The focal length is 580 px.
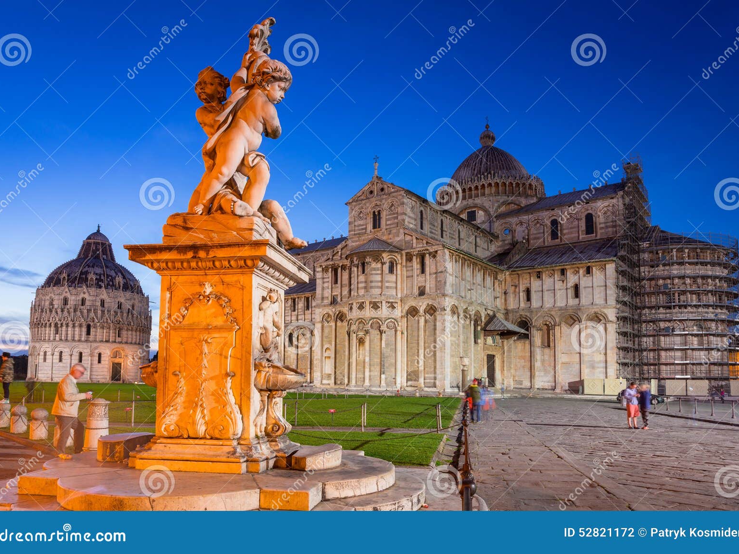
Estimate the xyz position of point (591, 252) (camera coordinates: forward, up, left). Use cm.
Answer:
(4555, 191, -1733)

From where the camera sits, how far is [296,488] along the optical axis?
432 centimetres

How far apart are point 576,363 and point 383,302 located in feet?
50.6

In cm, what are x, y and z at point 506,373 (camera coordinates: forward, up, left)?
(4696, -775, -1103)

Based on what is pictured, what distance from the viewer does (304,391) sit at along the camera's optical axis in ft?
137

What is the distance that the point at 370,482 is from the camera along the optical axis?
4887 mm

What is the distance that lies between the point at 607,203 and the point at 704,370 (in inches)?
597

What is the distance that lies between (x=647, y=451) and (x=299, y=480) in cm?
941

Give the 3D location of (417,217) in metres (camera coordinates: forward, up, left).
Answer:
(44.67, 4.58, -3.66)

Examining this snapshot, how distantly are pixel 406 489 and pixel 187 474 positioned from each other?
6.05 feet

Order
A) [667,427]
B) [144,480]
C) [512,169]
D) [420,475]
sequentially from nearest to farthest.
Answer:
[144,480], [420,475], [667,427], [512,169]

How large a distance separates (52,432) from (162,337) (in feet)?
33.5

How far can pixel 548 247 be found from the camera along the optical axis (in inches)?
1976

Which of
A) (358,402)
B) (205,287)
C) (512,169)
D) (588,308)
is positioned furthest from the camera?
(512,169)

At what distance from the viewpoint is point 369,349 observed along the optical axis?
41844 mm

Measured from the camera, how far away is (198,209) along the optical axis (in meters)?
5.45

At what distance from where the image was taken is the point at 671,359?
154 feet

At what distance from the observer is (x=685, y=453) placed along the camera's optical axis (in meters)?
11.3

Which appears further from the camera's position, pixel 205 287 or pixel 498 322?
pixel 498 322

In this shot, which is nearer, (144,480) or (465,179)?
(144,480)

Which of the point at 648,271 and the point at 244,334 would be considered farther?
the point at 648,271

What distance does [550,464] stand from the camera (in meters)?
9.61

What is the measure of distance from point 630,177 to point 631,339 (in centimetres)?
1388
